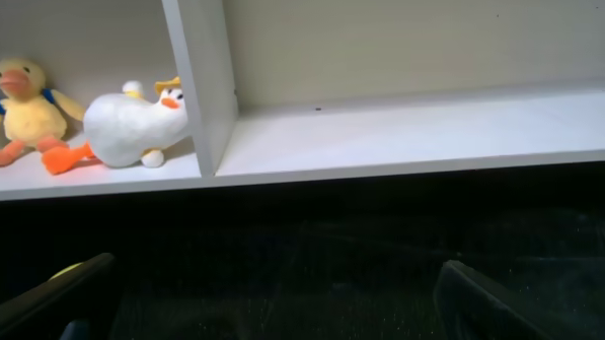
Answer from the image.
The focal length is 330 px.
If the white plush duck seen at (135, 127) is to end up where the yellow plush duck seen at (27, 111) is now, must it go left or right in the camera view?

left

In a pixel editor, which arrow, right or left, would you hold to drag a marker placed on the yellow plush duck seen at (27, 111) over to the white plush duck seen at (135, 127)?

right

